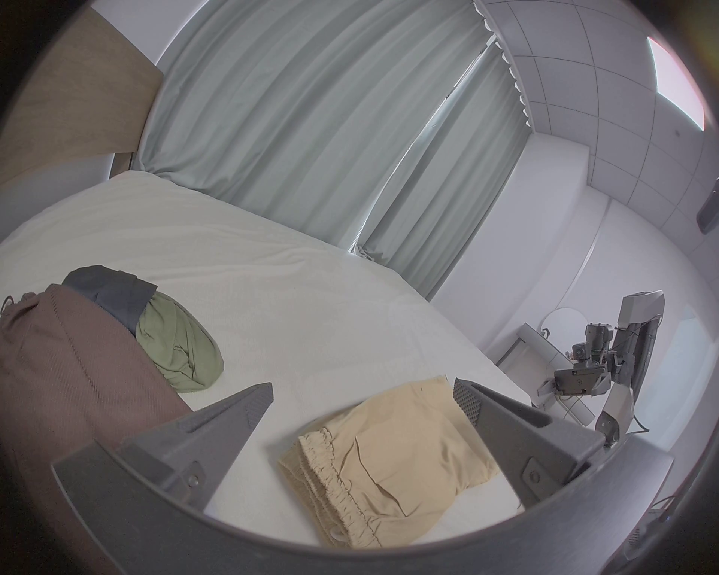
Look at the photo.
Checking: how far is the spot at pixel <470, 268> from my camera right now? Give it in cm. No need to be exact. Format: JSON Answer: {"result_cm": 201}
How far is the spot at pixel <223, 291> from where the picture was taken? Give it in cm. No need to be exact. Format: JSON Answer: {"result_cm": 34}
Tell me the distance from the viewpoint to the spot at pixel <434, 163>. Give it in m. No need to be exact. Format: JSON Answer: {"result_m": 1.25}
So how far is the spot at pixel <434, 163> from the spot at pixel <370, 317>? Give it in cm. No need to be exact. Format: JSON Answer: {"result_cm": 131}
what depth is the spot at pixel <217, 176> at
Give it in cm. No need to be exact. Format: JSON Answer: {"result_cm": 74}
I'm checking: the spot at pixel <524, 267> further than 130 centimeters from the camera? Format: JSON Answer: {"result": true}
